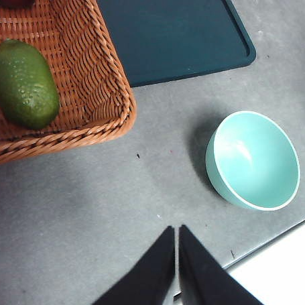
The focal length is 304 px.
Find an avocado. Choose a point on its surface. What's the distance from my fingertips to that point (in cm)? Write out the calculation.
Where the fingertips would meet: at (179, 234), depth ~ 12.3 cm
Avocado: at (22, 83), depth ~ 25.6 cm
Ahead = object depth - fingertip depth = 25.6 - 12.3 = 13.3 cm
Right of the fingertips ~ -13.0 cm
Down from the fingertips ~ -9.5 cm
Distance = sqrt(ahead**2 + right**2 + down**2) = sqrt(13.3**2 + (-13.0)**2 + (-9.5)**2) = 20.9 cm
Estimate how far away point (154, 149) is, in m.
0.358
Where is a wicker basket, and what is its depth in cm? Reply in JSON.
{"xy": [102, 80], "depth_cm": 31.0}
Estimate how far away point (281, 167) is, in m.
0.388
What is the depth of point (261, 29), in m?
0.517
